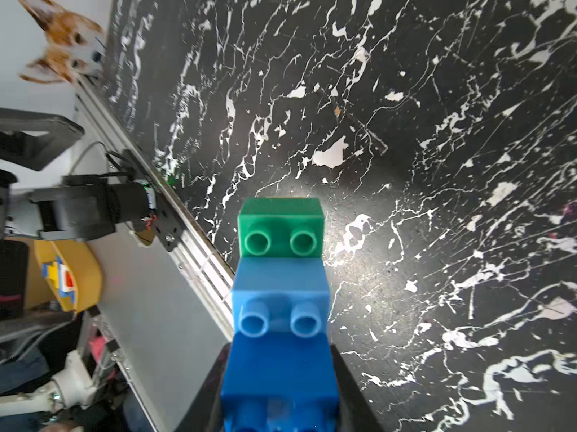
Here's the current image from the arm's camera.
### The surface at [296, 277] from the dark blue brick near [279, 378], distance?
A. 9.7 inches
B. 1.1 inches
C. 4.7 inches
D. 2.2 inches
B

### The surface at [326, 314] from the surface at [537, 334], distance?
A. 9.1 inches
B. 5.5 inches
A

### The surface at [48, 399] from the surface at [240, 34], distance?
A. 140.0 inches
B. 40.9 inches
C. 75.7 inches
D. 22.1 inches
B

